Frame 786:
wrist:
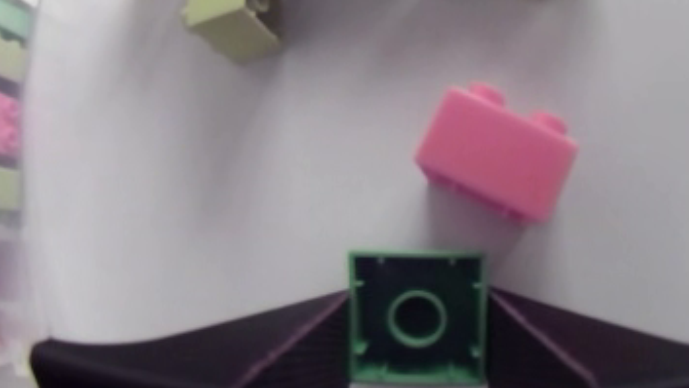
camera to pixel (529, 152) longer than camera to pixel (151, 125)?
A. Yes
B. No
B
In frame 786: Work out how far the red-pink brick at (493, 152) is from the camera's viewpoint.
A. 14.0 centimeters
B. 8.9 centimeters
B
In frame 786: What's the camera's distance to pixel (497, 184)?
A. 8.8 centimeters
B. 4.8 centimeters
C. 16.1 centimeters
A
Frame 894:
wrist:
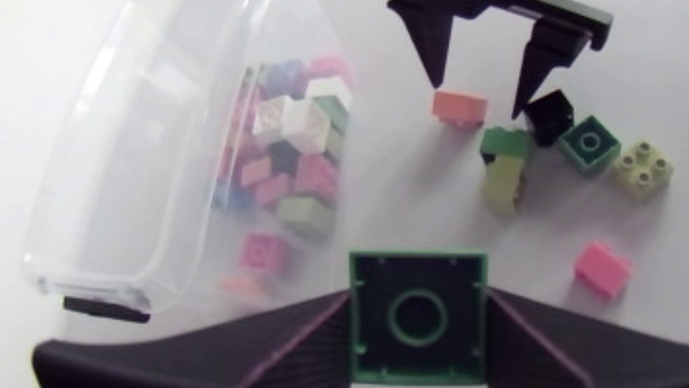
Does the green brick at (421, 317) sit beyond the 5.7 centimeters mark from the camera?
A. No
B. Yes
B
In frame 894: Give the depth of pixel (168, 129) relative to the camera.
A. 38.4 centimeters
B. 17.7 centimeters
A
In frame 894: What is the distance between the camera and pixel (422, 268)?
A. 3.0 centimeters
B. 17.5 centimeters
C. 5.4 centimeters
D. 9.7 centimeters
D
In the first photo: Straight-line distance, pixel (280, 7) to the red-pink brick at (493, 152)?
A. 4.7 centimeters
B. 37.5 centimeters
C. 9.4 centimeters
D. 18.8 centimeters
C
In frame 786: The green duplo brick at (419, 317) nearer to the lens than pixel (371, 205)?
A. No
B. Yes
B
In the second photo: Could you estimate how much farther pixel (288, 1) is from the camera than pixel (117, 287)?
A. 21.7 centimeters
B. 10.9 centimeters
B
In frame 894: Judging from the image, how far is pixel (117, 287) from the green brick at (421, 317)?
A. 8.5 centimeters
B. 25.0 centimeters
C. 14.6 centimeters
C
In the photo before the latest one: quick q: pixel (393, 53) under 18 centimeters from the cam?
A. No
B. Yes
B
